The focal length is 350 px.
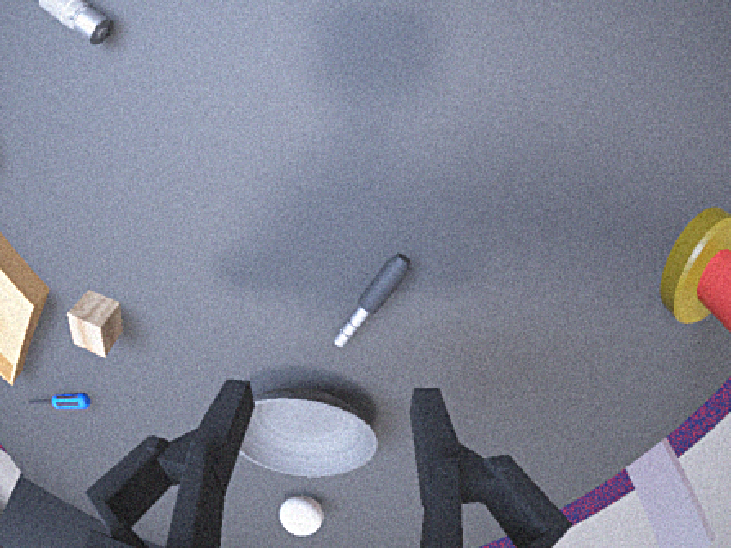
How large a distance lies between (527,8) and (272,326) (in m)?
0.205

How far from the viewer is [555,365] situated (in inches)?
8.56

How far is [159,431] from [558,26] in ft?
1.303

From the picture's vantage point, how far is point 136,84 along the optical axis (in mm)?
117

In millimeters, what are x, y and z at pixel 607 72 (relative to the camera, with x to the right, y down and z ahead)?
(115, -97, 118)

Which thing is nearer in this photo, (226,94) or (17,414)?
(226,94)

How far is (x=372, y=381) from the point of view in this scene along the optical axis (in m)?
0.216

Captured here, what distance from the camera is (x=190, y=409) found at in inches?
9.20

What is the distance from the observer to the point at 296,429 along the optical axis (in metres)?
0.238

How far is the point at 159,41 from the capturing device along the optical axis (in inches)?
4.28

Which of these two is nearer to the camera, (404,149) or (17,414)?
(404,149)

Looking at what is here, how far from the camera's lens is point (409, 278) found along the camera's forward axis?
17.6cm

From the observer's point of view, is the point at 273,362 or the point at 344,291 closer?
the point at 344,291

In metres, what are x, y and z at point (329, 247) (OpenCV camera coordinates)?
(-0.017, -0.013, 0.165)

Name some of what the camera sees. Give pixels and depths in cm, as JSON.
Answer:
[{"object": "cube", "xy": [95, 323], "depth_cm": 15.8}, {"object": "bowl", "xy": [306, 434], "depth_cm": 24.1}, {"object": "screwdriver", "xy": [67, 401], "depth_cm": 22.1}, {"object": "battery", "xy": [82, 18], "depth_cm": 8.5}, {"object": "plug", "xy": [375, 295], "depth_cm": 16.7}, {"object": "ball", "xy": [301, 514], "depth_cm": 28.2}]

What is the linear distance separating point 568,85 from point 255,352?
222 mm

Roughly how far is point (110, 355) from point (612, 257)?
346 millimetres

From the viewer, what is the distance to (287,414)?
22.8cm
